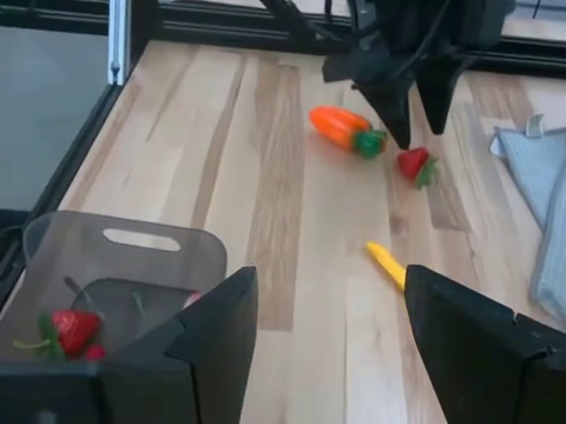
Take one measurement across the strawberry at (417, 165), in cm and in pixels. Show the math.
Real size ~ 3.3 cm
Edges: (406, 177), (429, 153)
Size in pixels = sqrt((429 - 406)**2 + (177 - 153)**2) = 33 px
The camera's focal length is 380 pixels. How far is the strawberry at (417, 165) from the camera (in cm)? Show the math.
Distance from the camera = focal length * real size / size in pixels = 380 * 3.3 / 33 = 38.0 cm
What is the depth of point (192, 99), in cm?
47.2
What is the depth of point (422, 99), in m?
0.397
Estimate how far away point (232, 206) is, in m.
0.378
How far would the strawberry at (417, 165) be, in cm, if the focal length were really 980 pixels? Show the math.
Distance from the camera = focal length * real size / size in pixels = 980 * 3.3 / 33 = 98.0 cm
